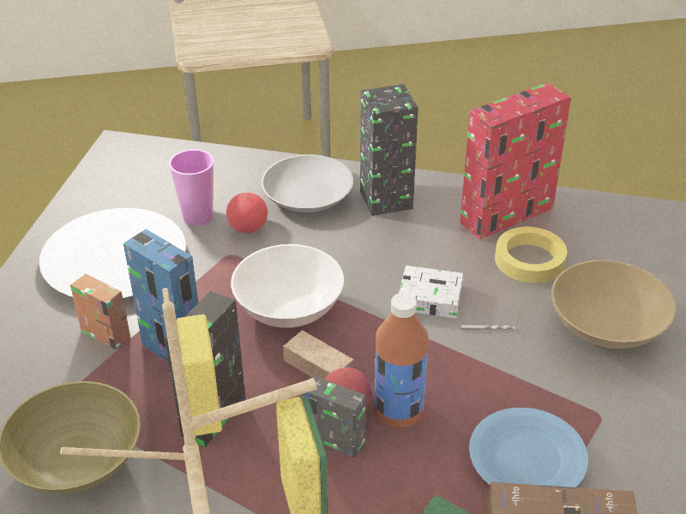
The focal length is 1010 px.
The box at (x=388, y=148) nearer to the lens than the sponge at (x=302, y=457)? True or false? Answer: false
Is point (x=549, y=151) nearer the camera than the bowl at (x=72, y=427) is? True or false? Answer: false
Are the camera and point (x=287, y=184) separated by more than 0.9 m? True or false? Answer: true
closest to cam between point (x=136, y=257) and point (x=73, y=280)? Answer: point (x=136, y=257)
